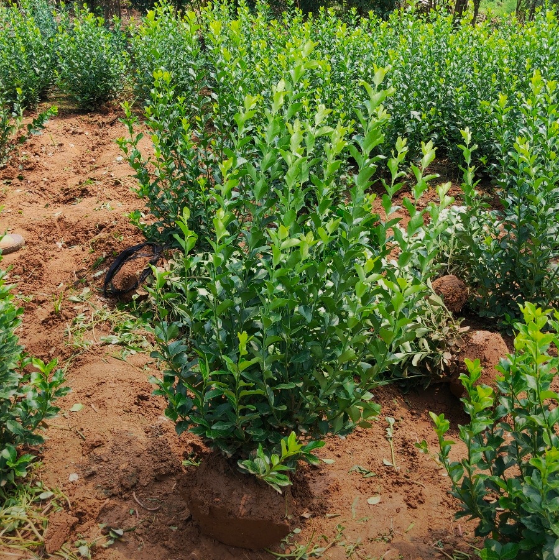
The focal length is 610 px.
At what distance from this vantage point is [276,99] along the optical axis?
7.63ft

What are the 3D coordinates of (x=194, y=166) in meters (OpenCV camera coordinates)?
(-0.50, -0.67, 3.59)

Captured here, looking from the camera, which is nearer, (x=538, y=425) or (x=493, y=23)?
(x=538, y=425)

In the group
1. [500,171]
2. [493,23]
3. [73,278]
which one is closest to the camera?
[73,278]

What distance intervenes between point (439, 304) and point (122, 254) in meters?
1.89

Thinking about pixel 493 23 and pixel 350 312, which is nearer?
pixel 350 312

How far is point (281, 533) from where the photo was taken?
2.13 meters

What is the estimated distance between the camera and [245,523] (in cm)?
208

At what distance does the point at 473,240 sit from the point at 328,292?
1.54m

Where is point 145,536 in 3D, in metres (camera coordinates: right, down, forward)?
(-0.47, 0.90, 2.19)

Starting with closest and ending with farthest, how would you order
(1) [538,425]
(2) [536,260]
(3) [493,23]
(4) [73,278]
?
(1) [538,425] < (2) [536,260] < (4) [73,278] < (3) [493,23]

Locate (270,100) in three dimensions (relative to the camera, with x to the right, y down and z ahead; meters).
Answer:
(-0.06, -1.20, 4.08)

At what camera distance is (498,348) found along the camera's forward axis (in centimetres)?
300

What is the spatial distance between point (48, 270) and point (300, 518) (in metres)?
2.46

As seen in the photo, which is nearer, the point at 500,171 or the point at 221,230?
the point at 221,230

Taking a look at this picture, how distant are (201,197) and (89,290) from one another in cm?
97

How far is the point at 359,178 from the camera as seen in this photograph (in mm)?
2144

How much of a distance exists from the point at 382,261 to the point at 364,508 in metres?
0.94

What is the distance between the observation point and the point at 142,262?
3721 millimetres

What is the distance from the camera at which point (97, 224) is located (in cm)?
433

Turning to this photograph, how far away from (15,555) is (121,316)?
154 cm

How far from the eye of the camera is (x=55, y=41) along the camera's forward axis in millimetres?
7172

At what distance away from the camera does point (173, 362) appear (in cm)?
214
